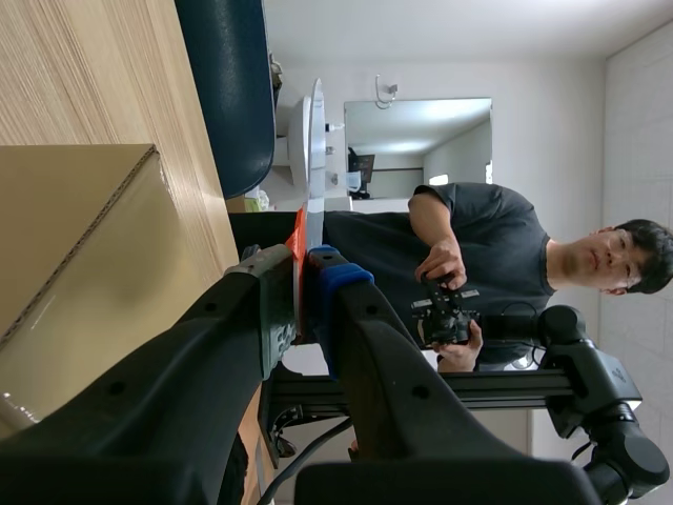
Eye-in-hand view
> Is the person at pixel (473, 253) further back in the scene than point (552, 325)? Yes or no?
yes
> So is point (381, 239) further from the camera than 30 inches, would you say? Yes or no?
yes
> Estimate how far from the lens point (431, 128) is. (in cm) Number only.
271.5
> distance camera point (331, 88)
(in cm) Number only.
248.3
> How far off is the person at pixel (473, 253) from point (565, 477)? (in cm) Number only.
113.3
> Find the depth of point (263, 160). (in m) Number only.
0.601
